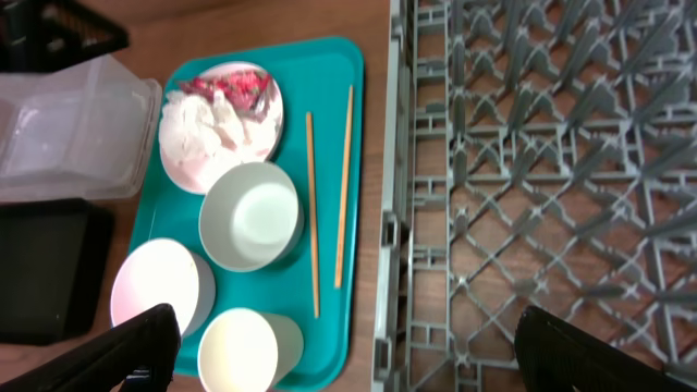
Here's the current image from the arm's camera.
1. Going 20 cm along the direction the fingers point: short of the small white cup at column 166, row 273 still?
yes
2. Determine whether the small white cup at column 166, row 273 is positioned to the right of the gripper in the frame.
no
